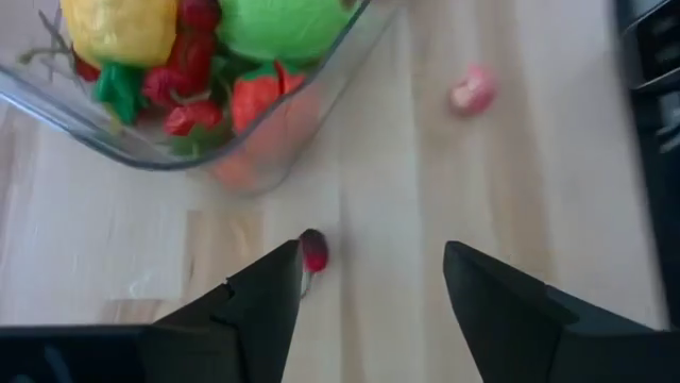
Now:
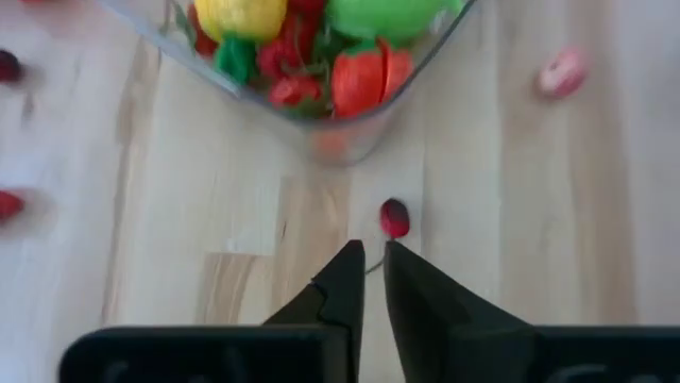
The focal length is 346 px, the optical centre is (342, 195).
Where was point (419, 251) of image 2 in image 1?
[338, 285]
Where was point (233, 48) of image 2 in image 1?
[114, 75]
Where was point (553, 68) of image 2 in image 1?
[462, 86]
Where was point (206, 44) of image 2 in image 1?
[89, 70]
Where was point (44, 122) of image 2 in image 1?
out of view
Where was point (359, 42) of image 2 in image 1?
[260, 65]
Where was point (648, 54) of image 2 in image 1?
[554, 70]
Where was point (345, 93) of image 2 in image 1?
[243, 117]
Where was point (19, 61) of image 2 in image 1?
out of view
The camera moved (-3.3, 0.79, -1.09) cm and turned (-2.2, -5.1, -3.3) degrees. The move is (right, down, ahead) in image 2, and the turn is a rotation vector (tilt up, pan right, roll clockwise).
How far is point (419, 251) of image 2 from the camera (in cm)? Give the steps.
In image 1: (338, 285)
Lens distortion: small
Corrected for the turn = (338, 285) rotated by (2.2, 5.1, 3.3) degrees = (364, 272)
Parallax in x = 364 − 419 = -55 px
Pixels from centre = 364 − 342 = 22 px
Depth = (focal length × move right − pixels from centre × move ahead) / parallax = (346 × (-3.3) − 22 × (-1.09)) / (-55) = (-1141.8 − (-23.98)) / (-55) = -1117.82 / (-55) = 20.3 cm
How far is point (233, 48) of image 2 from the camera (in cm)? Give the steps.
In image 1: (114, 75)
Lens distortion: small
Corrected for the turn = (114, 75) rotated by (2.2, 5.1, 3.3) degrees = (160, 55)
Parallax in x = 160 − 233 = -73 px
Pixels from centre = 160 − 342 = -182 px
Depth = (focal length × move right − pixels from centre × move ahead) / parallax = (346 × (-3.3) − (-182) × (-1.09)) / (-73) = (-1141.8 − 198.38) / (-73) = -1340.18 / (-73) = 18.4 cm
